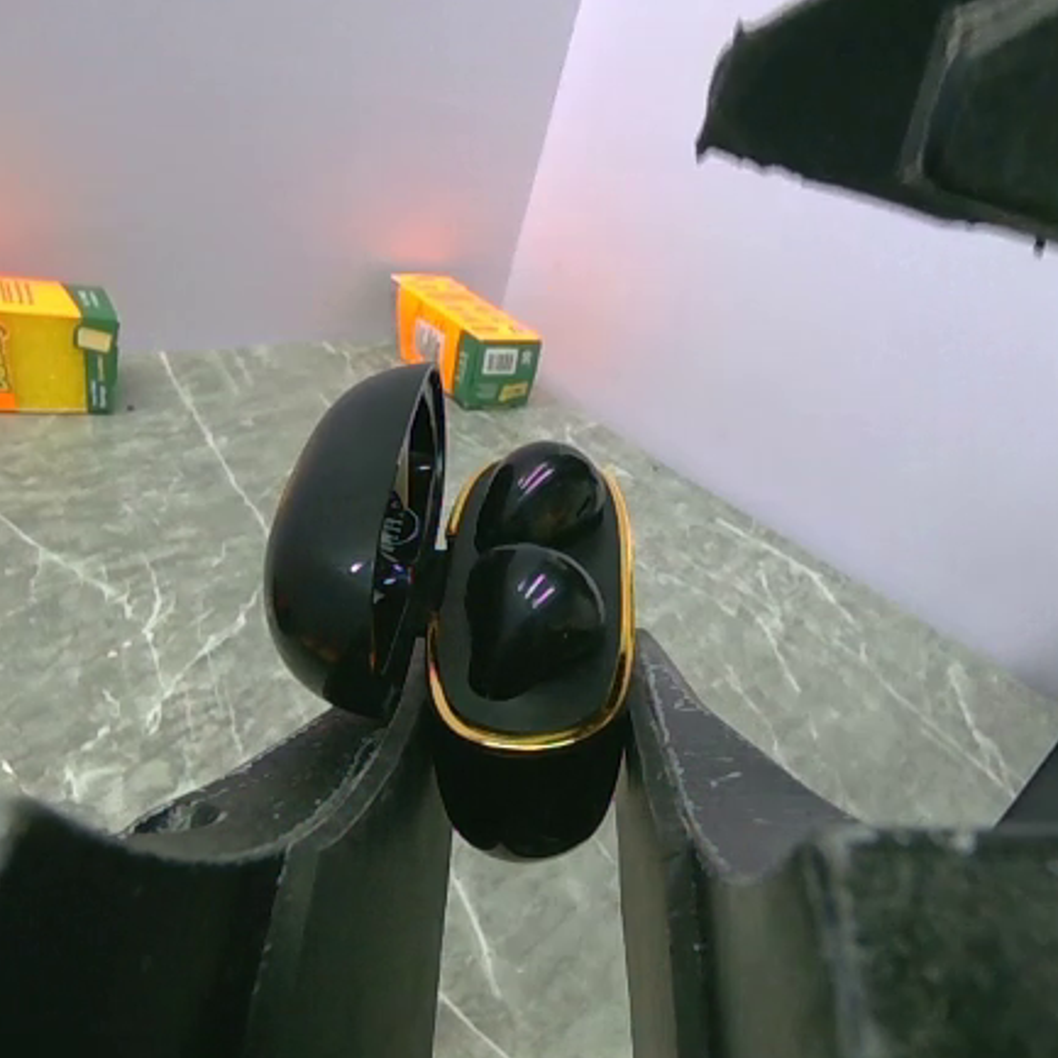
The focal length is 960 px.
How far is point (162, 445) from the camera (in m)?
0.665
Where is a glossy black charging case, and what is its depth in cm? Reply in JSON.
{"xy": [360, 580], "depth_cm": 9.1}
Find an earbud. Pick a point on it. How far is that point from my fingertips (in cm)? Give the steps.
Where the fingertips would meet: at (545, 645), depth ≈ 14.9 cm
Earbud: at (533, 609), depth ≈ 10.6 cm
Ahead = object depth − fingertip depth = 10.6 − 14.9 = -4.3 cm
Right of the fingertips ≈ 0.0 cm
Down from the fingertips ≈ -0.9 cm
Distance = √(ahead² + right² + down²) = √((-4.3)² + 0.0² + (-0.9)²) = 4.4 cm
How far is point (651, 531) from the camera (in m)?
0.764
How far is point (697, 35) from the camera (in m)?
0.826
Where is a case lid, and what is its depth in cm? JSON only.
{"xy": [355, 526], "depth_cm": 9.5}
